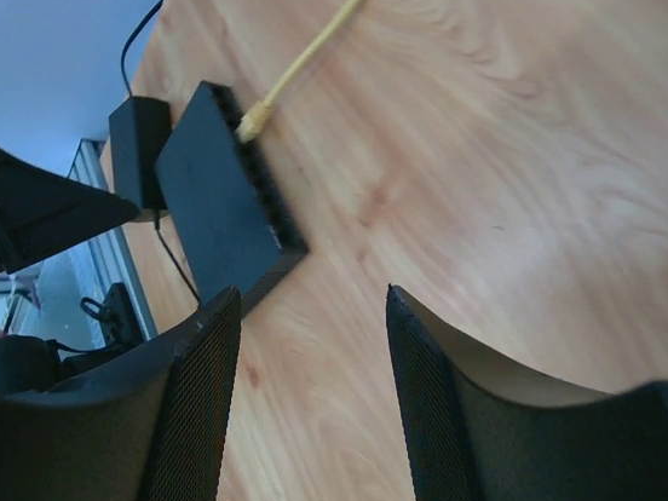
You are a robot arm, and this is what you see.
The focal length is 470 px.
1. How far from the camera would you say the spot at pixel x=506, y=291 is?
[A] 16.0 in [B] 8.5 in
[B] 8.5 in
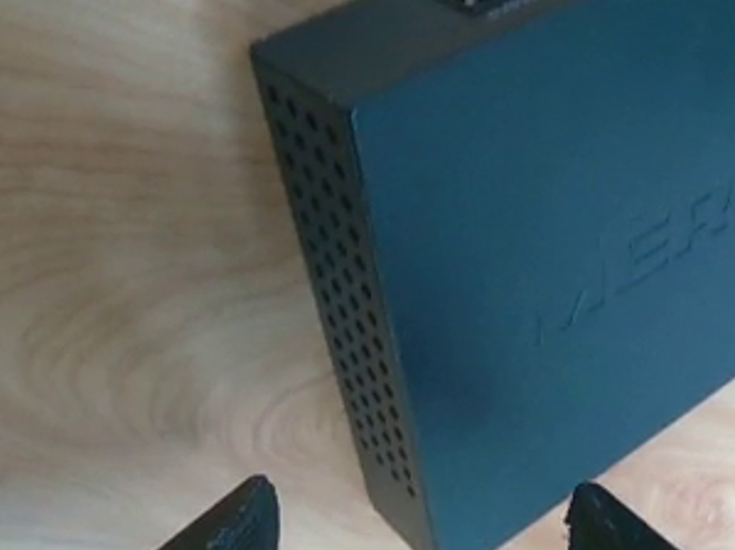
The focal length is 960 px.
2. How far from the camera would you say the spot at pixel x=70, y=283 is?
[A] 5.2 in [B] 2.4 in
[A] 5.2 in
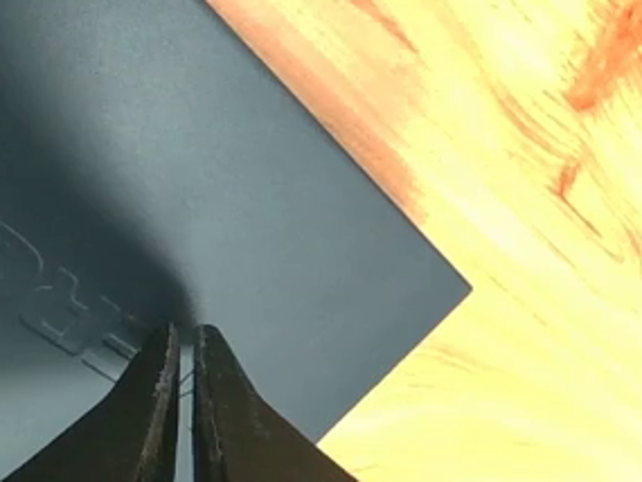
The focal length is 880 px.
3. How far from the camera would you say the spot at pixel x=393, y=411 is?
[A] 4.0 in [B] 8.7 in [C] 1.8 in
[B] 8.7 in
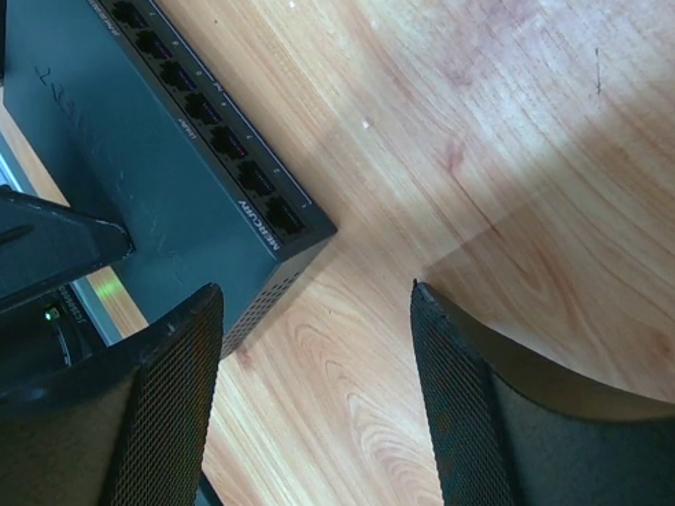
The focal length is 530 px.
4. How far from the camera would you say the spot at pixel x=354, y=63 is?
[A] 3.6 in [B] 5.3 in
[B] 5.3 in
